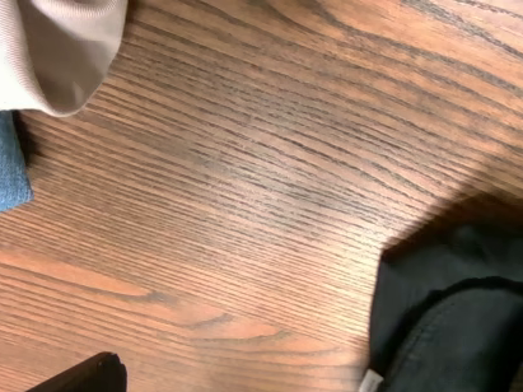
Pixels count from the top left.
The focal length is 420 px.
Which half of the frame is the better place to drop a tool that must not touch the part of the black cloth at column 504, row 297, left or right? left
Using clock directions with 12 straight ahead, is the black cloth at column 504, row 297 nearer 9 o'clock or 3 o'clock for someone in front of the camera facing it? 9 o'clock
